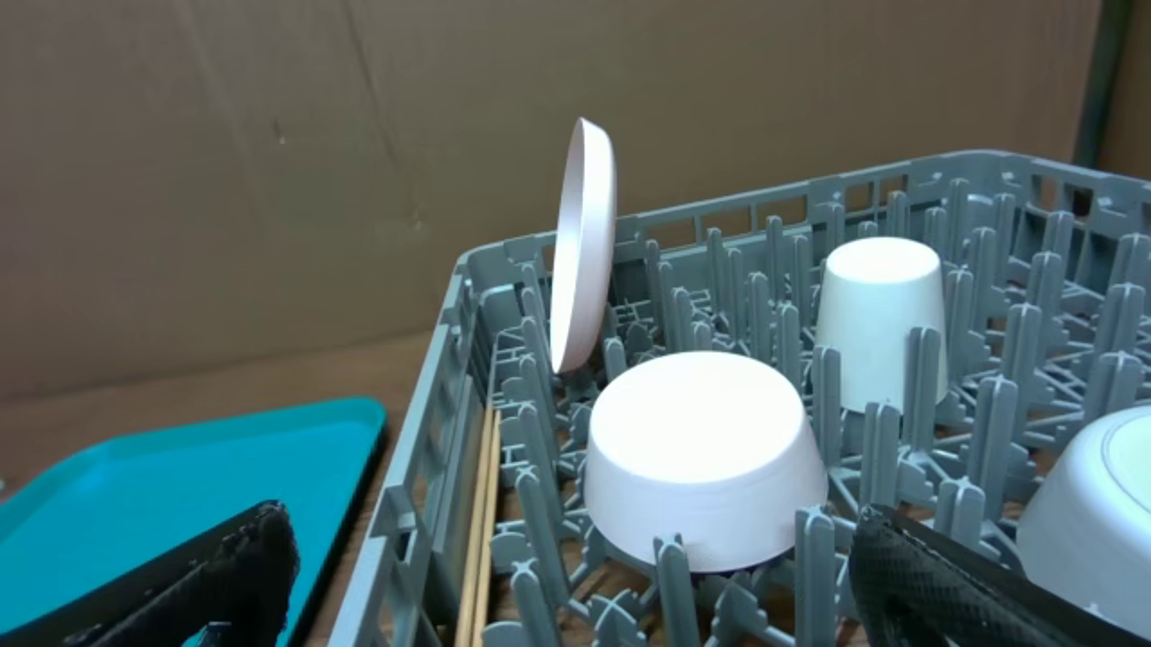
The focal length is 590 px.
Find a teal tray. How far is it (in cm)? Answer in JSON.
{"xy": [137, 493], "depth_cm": 46.1}
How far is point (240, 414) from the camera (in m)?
0.56
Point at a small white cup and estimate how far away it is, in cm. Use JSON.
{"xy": [882, 293], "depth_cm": 30.8}
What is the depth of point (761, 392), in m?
0.27
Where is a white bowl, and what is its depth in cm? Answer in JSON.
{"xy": [705, 473], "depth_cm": 23.7}
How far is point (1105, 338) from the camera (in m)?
0.37
